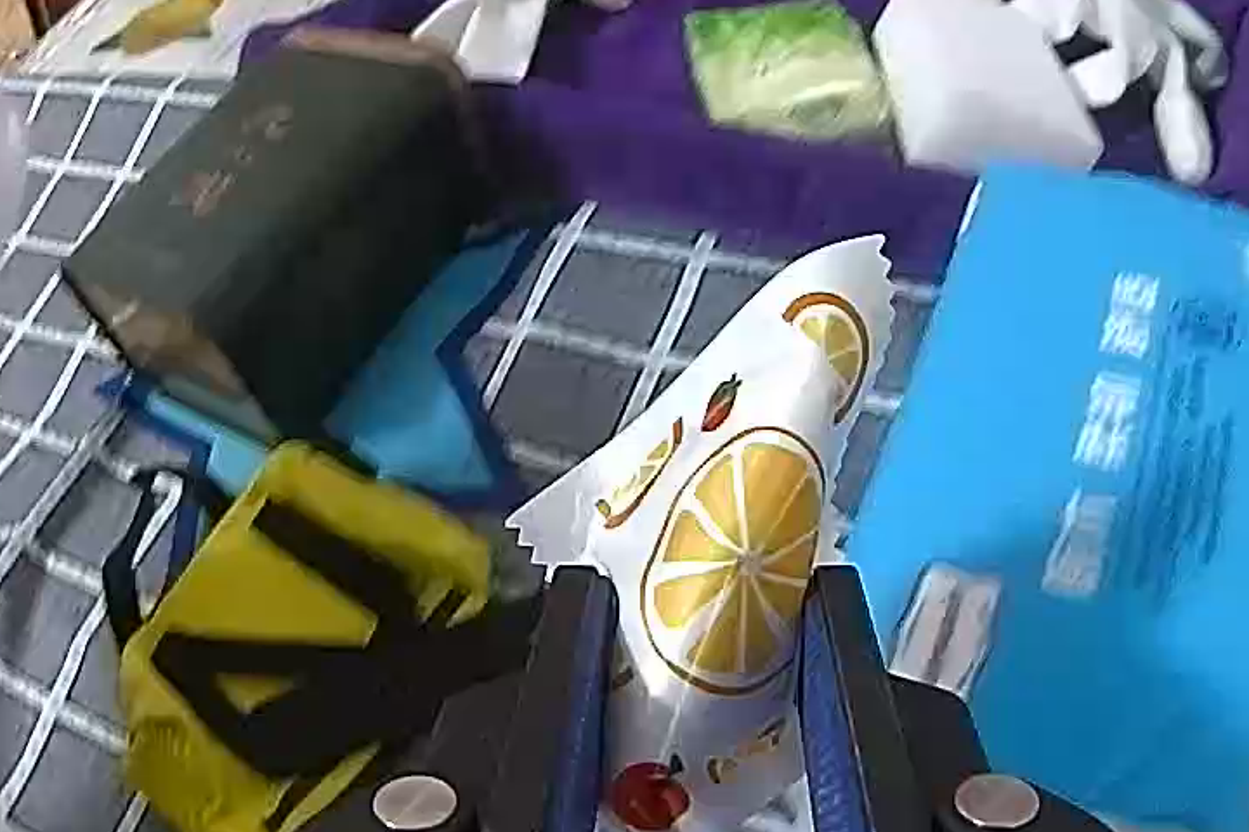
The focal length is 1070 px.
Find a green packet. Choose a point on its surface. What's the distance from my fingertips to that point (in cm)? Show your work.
Where the fingertips would meet: pixel (713, 621), depth ≈ 12.9 cm
Green packet: pixel (791, 66), depth ≈ 33.3 cm
Ahead = object depth − fingertip depth = 33.3 − 12.9 = 20.4 cm
Right of the fingertips ≈ 2.7 cm
Down from the fingertips ≈ -11.9 cm
Straight-line distance = √(ahead² + right² + down²) = √(20.4² + 2.7² + (-11.9)²) = 23.8 cm
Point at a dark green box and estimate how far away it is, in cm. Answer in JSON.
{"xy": [252, 269], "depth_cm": 26.6}
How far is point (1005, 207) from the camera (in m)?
0.246
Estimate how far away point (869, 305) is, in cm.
12.5
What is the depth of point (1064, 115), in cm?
28.8
